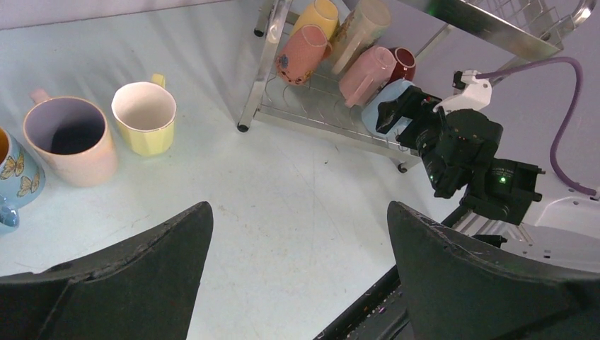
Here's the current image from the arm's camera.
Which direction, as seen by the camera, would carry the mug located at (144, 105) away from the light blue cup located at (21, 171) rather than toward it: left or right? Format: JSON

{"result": "right"}

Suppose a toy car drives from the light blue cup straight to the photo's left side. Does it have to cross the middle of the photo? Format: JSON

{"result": "no"}

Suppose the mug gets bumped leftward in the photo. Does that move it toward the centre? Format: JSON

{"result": "no"}

